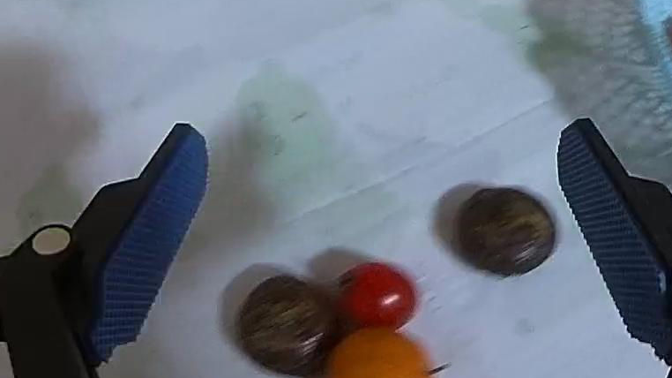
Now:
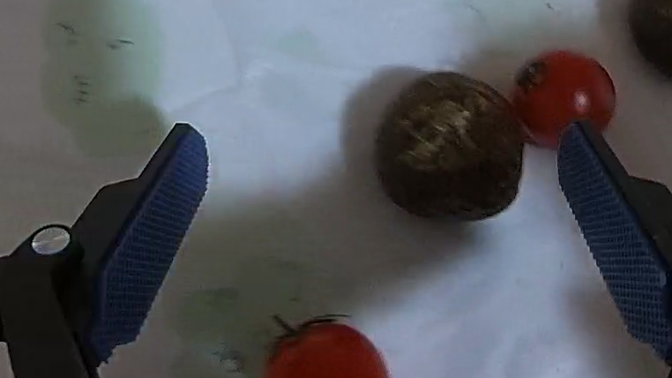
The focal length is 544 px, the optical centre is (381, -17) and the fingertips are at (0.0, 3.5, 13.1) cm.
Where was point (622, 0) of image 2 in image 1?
[453, 211]
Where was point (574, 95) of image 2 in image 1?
[380, 298]
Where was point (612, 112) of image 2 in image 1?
[414, 309]
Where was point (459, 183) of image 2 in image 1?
[284, 358]
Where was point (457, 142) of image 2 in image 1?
[283, 331]
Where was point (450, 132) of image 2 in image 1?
[279, 324]
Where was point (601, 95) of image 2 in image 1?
[402, 298]
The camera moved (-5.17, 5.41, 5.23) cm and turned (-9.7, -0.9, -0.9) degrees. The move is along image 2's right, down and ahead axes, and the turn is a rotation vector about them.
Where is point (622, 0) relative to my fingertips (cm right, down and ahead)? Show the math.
In image 1: (453, 211)
Lens distortion: significant, but it mostly cancels in the depth
Without the rotation = (453, 211) rotated by (9.7, 0.9, 0.9) degrees = (455, 110)
Shift in x = 455 - 622 = -167 px
Pixels from centre = 455 - 381 = 74 px
Depth = (focal length × move right - pixels from centre × move ahead) / shift = (544 × (-5.17) - 74 × 5.23) / (-167) = (-2812.48 - 387.02) / (-167) = -3199.5 / (-167) = 19.2 cm
Right of the camera ≈ 9.1 cm
Down from the camera ≈ 0.6 cm
Offset = (right, down, depth) - fingertips = (9.1, 0.6, 19.2) - (0.0, 3.5, 13.1) = (9.1, -2.9, 6.1) cm
Between the fingers? no
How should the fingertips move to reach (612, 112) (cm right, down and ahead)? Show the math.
In image 1: (414, 309)
Lens distortion: too large to triangulate
Depth by eye ≈ 13.9 cm
Right of the camera ≈ 6.4 cm
Down from the camera ≈ 3.6 cm
Offset = (right, down, depth) - fingertips = (6.4, 3.6, 13.9) - (0.0, 3.5, 13.1) = (6.4, 0.1, 0.8) cm
Between the fingers? no
